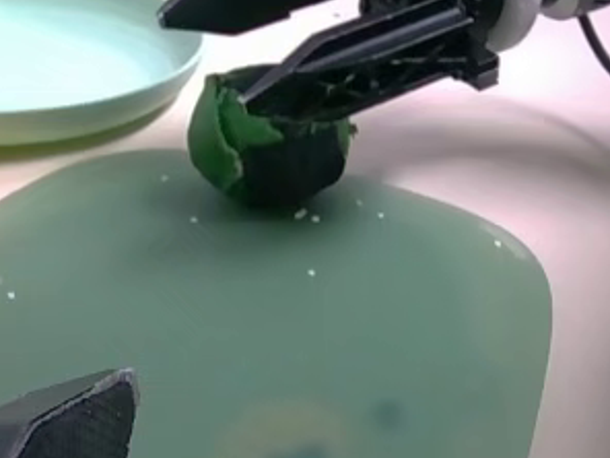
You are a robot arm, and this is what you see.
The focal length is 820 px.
the surface at (431,351) distance to camera	10 inches.
the surface at (205,120) camera range	12 inches.
depth gap the surface at (481,232) vs the surface at (582,403)	3 inches.
the surface at (258,211) z distance from camera	12 inches.
distance camera to the surface at (242,197)	12 inches.
